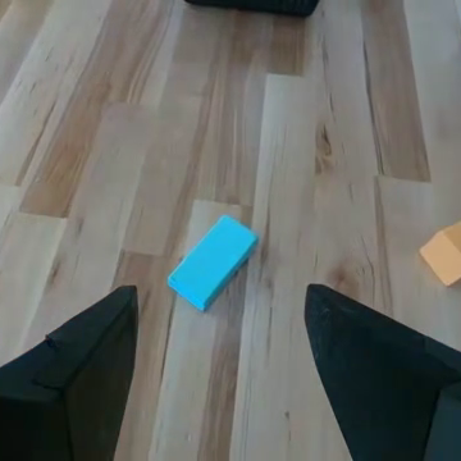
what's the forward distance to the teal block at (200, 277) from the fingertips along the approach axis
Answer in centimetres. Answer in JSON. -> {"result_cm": 14.0}
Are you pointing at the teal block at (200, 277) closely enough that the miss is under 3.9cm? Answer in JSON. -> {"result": false}
